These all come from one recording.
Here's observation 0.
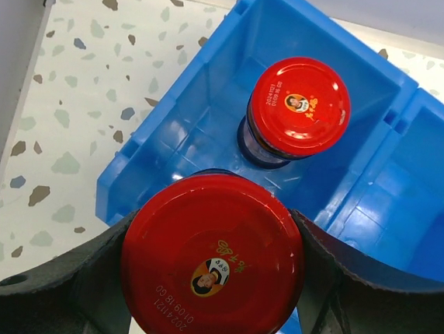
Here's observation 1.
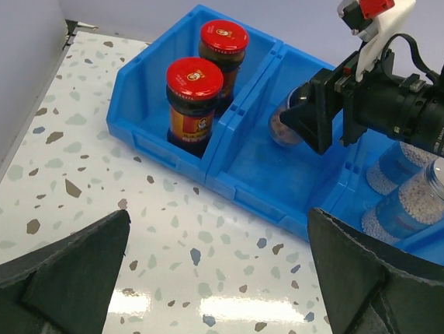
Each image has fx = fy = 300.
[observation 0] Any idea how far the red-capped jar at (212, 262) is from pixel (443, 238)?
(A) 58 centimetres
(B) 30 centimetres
B
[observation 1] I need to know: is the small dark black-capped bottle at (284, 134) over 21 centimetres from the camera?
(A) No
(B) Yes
B
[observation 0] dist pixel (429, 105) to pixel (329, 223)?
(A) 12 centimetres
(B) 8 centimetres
A
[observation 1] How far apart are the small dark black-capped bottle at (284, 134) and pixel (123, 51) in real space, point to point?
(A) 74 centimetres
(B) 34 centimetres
B
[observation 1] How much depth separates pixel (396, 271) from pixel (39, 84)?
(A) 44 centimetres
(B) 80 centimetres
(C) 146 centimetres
A
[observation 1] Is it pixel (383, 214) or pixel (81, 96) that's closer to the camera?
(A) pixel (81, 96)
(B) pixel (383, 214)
B
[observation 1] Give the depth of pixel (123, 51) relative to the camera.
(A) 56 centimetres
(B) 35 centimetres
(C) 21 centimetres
A
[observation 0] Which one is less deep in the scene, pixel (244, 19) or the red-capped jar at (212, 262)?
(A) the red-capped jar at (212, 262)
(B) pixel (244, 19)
A
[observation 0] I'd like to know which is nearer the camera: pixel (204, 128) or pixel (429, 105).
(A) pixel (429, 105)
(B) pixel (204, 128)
A
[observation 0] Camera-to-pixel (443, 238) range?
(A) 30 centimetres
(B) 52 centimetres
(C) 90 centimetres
A
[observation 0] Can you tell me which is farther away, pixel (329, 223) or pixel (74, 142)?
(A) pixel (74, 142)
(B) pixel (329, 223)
A
